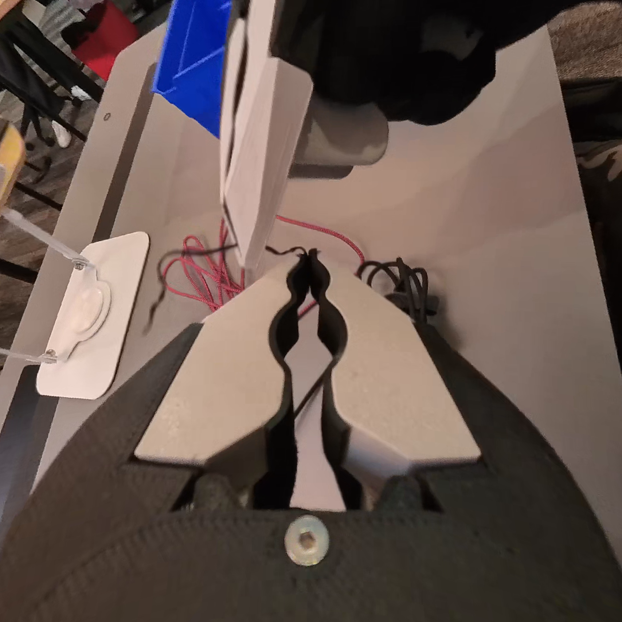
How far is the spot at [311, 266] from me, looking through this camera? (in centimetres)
The camera is 12.6 cm from the spot at [311, 266].
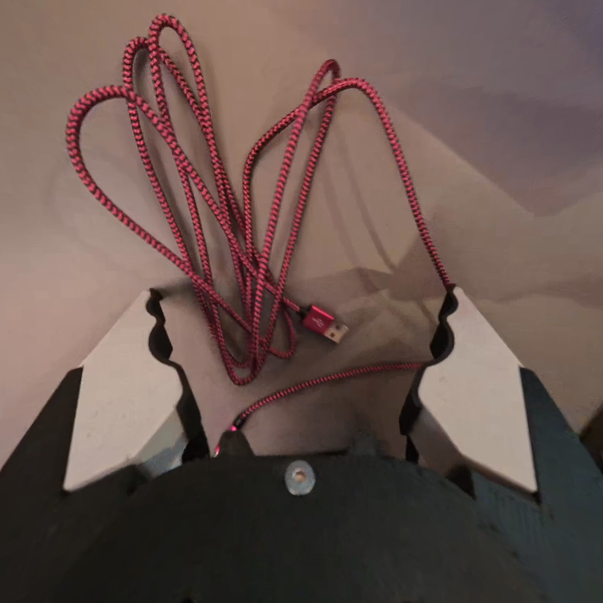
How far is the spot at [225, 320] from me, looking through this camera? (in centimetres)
The camera is 14.9 cm from the spot at [225, 320].
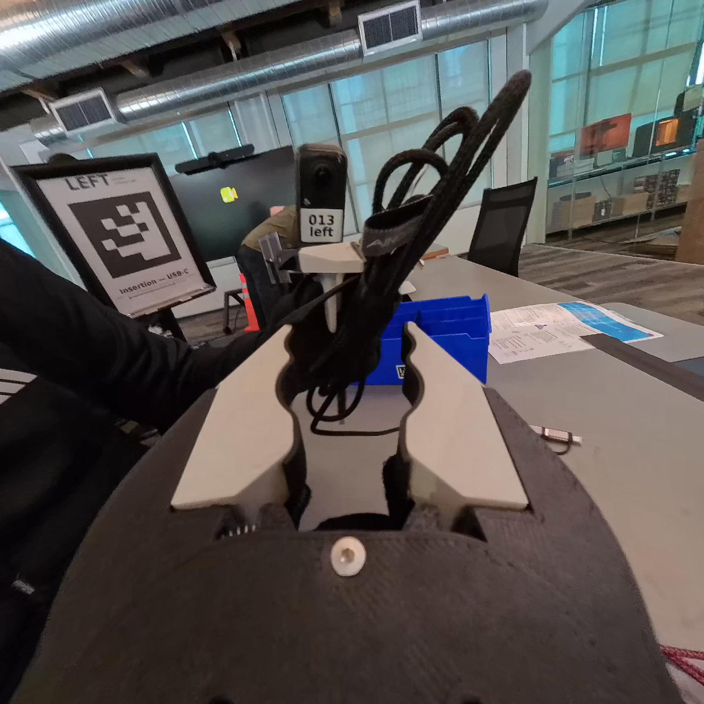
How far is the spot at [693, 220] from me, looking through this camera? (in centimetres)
The camera is 248.7 cm from the spot at [693, 220].
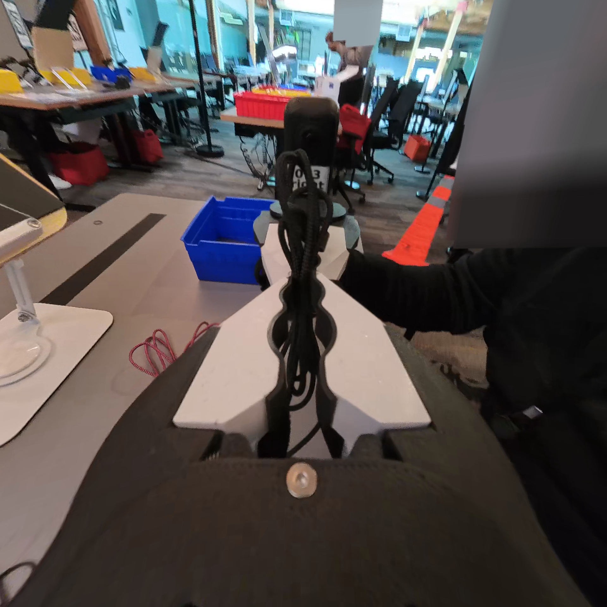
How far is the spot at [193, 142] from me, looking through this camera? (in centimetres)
The camera is 360.4 cm from the spot at [193, 142].
